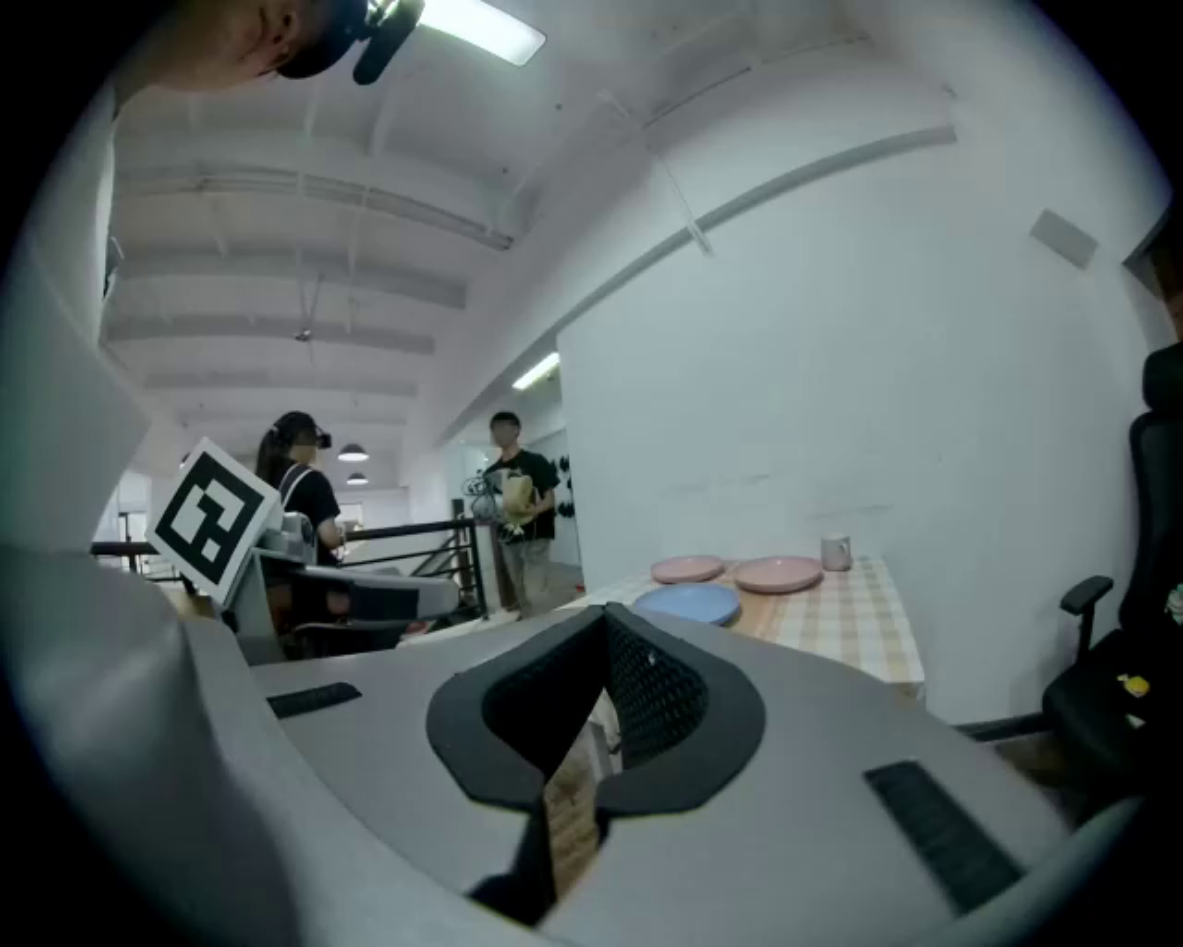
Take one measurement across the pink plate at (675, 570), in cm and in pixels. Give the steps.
Real size ≈ 24.6 cm
Edge pixels: (651, 572), (723, 566)
Apparent size = √((723 − 651)² + (572 − 566)²) = 72 px
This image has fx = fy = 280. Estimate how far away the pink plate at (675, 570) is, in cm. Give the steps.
Depth = focal length × real size ÷ apparent size = 280 × 24.6 ÷ 72 = 95.7 cm
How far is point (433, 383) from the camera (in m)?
3.82
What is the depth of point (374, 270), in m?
2.16
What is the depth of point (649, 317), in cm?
119.1
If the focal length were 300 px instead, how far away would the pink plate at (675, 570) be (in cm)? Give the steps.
Depth = focal length × real size ÷ apparent size = 300 × 24.6 ÷ 72 = 102.5 cm
